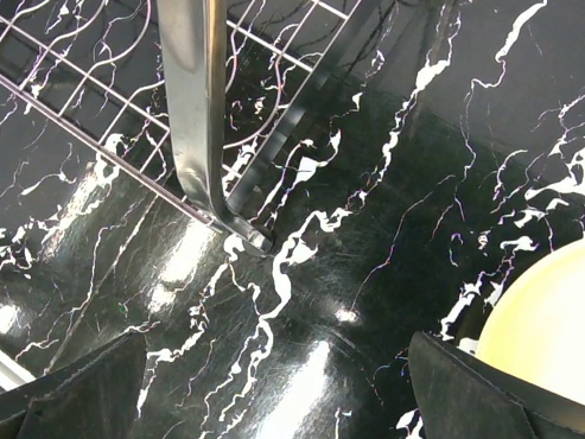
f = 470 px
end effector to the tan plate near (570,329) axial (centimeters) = 8.6
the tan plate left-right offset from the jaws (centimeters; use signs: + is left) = -18.7
